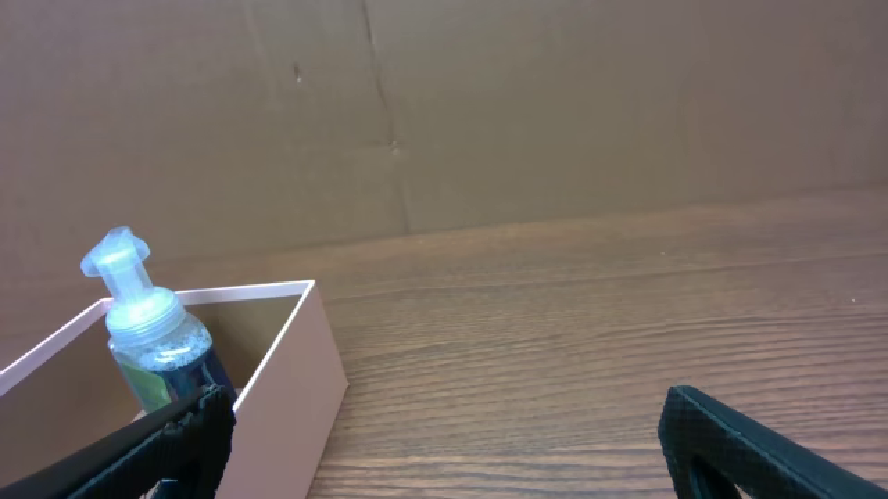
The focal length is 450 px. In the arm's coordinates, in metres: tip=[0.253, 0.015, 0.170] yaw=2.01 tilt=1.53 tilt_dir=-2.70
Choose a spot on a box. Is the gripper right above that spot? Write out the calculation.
Box: at (70, 402)
Going straight down, the gripper lands: below the picture
Gap right in the picture ≈ -0.294 m
Gap up in the picture ≈ 0.170 m
Picture right, in the arm's axes = (cos(yaw), sin(yaw)) = (cos(2.01), sin(2.01)) = (-0.425, 0.905)
Picture up, in the arm's axes = (-sin(yaw), cos(yaw)) = (-0.905, -0.425)
Move = gap right × picture right + gap up × picture up = -0.294 × (-0.425, 0.905) + 0.170 × (-0.905, -0.425) = (-0.029, -0.338) m
Target = tip + move = (0.253, 0.015) + (-0.029, -0.338) = (0.224, -0.323) m
Distance to move = √((-0.029)² + (-0.338)²) = 0.339 m
Lined up (within 0.02 m)? 0.339 ≥ 0.02, so no
